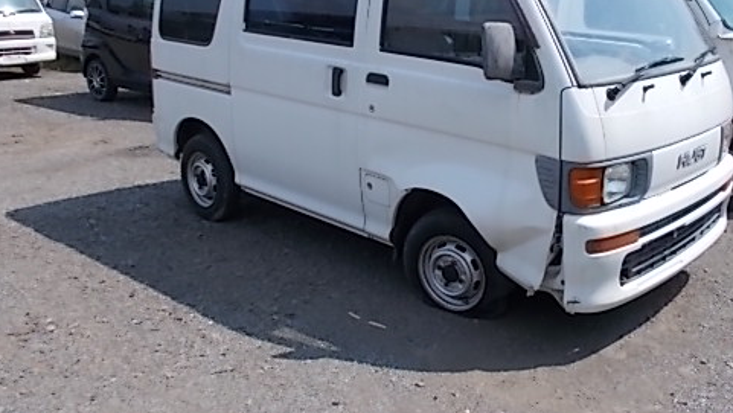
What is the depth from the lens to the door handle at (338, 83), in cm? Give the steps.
Edges: (338, 67), (336, 97)
Physical size parallel to the image plane ≈ 13.6 cm
Size in pixels = √((338 − 336)² + (97 − 67)²) = 30 px
Focal length ≈ 730 px
Distance = focal length × physical size ÷ size in pixels = 730 × 13.6 ÷ 30 = 330.9 cm
